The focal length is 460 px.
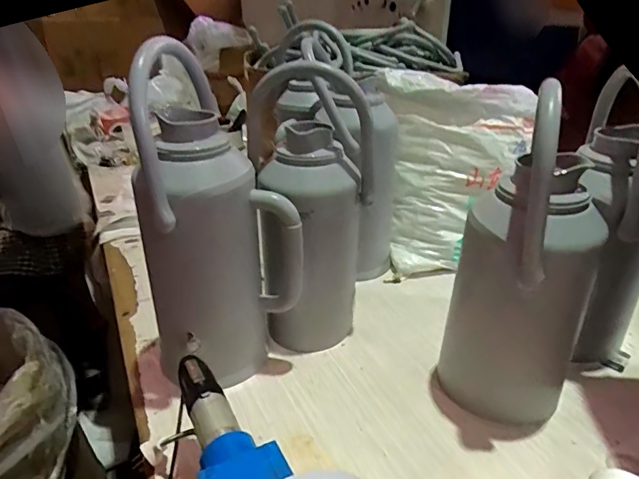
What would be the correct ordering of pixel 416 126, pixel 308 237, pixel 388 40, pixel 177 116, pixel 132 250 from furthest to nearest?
pixel 388 40, pixel 132 250, pixel 416 126, pixel 308 237, pixel 177 116

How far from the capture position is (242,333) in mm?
718

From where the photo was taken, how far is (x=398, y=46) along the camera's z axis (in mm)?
1322

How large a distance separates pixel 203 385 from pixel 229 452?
103mm

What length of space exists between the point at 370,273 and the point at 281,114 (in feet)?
1.20

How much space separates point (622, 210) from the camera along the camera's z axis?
23.67 inches

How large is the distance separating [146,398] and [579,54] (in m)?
1.29

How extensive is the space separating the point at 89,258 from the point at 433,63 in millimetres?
1106

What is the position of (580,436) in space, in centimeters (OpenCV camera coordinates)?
(34.8, 26.2, 61.6)

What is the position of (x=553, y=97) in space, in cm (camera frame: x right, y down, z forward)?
(23.5, -14.2, 46.5)

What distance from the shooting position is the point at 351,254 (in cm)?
74.5

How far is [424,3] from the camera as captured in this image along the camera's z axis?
1924 millimetres

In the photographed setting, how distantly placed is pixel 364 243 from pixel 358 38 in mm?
696

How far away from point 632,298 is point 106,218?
116.9 centimetres

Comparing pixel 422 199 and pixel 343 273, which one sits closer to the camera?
pixel 343 273

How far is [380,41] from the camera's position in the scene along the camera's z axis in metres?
1.31

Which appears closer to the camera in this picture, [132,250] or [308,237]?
[308,237]

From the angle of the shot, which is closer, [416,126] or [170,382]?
[170,382]

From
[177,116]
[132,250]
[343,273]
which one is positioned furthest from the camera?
[132,250]

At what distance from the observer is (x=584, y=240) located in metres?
0.51

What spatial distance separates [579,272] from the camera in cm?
54.1

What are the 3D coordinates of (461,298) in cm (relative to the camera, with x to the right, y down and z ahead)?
(19.9, 8.3, 64.9)

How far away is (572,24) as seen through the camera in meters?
1.21
